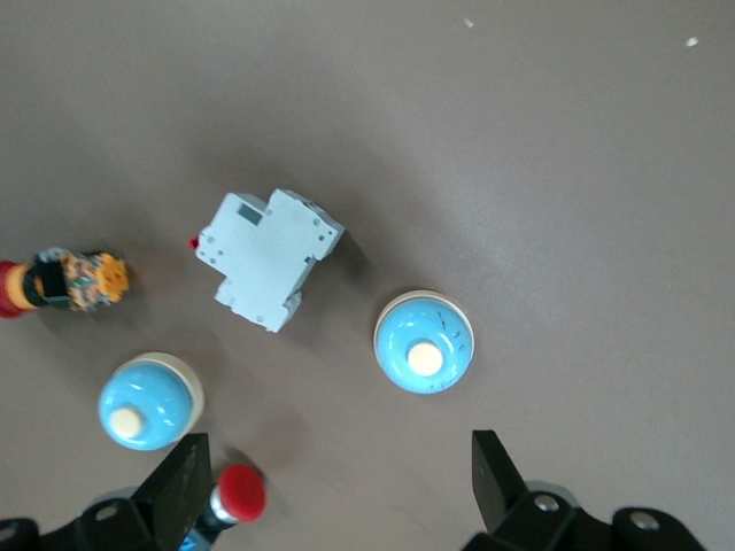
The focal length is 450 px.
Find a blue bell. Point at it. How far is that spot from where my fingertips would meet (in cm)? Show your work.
Where the fingertips would meet: pixel (340, 439), depth ≈ 16.4 cm
Blue bell: pixel (424, 342), depth ≈ 25.2 cm
Forward = object depth − fingertip depth = 25.2 − 16.4 = 8.8 cm
Right of the fingertips ≈ 4.2 cm
Down from the fingertips ≈ -2.3 cm
Total distance = √(forward² + right² + down²) = √(8.8² + 4.2² + (-2.3)²) = 10.0 cm
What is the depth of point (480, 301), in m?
0.287
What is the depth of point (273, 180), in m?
0.285
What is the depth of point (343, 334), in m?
0.298
